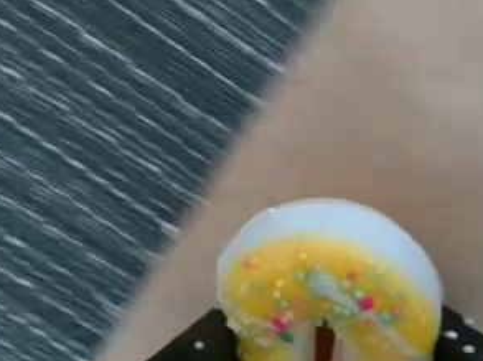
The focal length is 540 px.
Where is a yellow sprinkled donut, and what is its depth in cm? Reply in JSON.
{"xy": [330, 290], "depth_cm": 8.0}
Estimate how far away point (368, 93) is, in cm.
9.2
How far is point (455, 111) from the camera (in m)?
0.092
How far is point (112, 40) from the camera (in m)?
0.094
